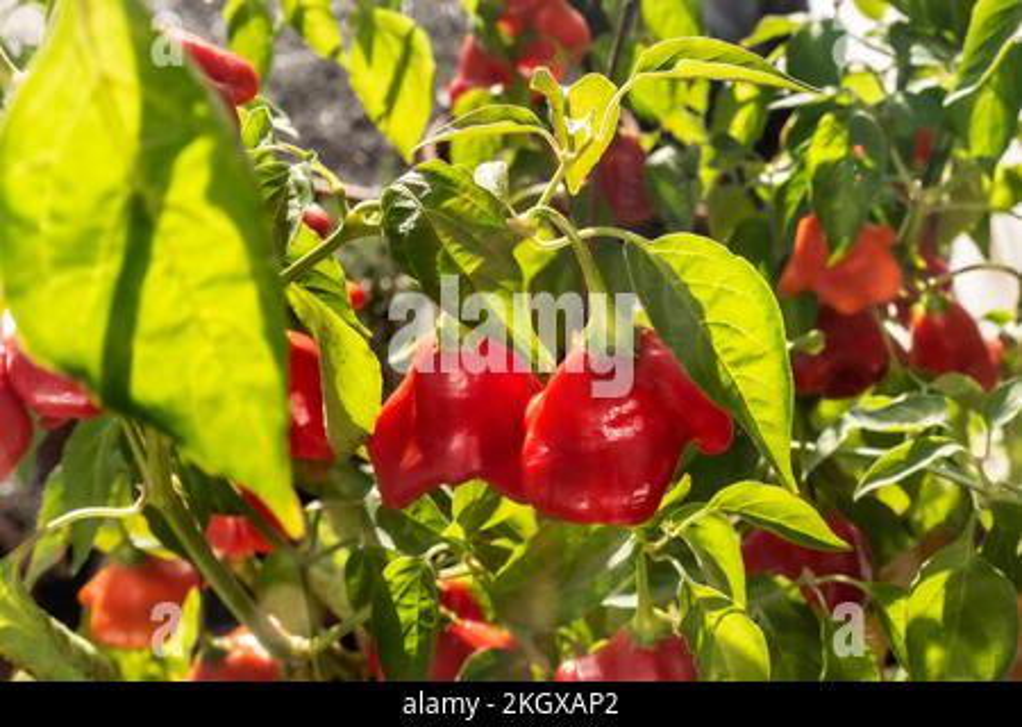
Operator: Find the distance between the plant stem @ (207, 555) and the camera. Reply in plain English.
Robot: 68.0 centimeters from the camera.
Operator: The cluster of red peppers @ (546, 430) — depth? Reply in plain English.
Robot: It's about 57.8 centimeters away.
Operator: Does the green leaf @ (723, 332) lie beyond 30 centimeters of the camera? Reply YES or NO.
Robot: YES.
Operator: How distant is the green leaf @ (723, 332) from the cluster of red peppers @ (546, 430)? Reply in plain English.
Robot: Approximately 5.4 centimeters.
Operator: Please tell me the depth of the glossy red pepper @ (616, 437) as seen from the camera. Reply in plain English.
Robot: That's 58.3 centimeters.
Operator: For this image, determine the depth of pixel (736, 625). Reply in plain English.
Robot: Estimated at 62.7 centimeters.
